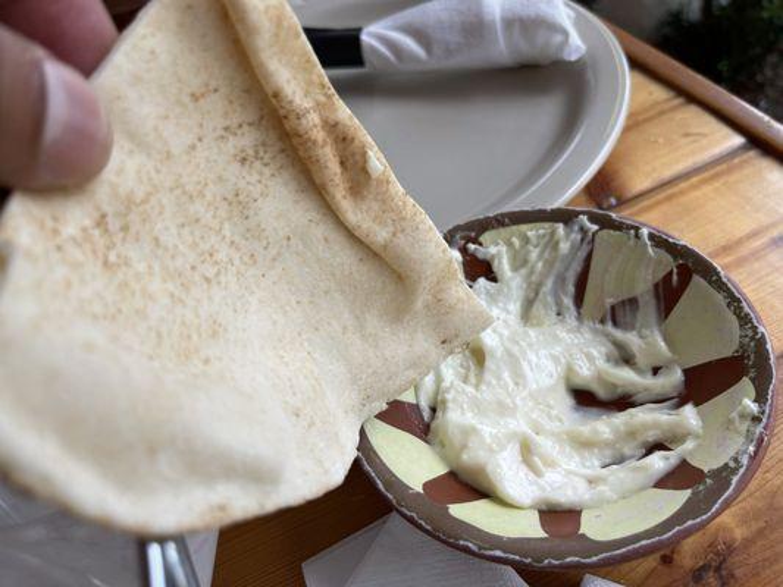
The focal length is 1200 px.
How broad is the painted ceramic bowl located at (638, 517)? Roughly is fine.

13 cm

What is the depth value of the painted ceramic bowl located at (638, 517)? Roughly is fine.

38 cm

